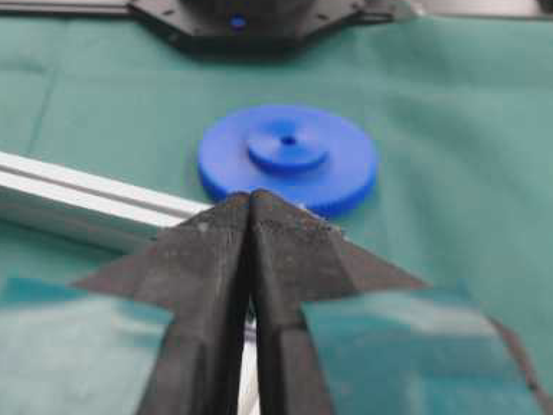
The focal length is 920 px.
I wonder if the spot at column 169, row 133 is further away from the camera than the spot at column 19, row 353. Yes
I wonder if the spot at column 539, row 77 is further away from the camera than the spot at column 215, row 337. Yes
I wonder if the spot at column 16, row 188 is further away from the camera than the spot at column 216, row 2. No
